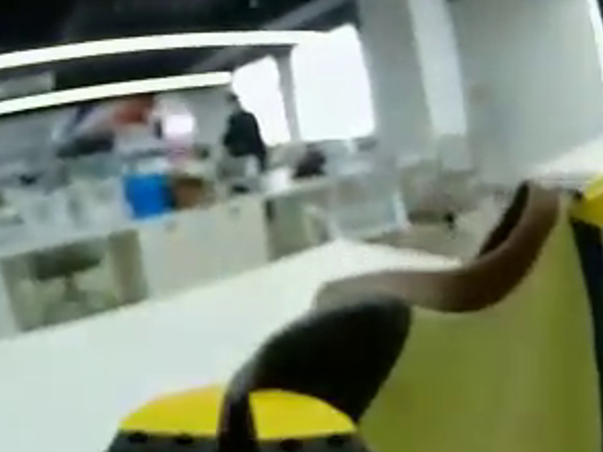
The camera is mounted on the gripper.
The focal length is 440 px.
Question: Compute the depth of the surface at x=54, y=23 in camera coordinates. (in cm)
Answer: 352 centimeters

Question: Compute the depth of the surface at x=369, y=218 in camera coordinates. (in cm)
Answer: 251 centimeters

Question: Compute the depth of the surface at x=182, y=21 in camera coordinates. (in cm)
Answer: 450 centimeters

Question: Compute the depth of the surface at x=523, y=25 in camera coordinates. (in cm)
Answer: 419 centimeters

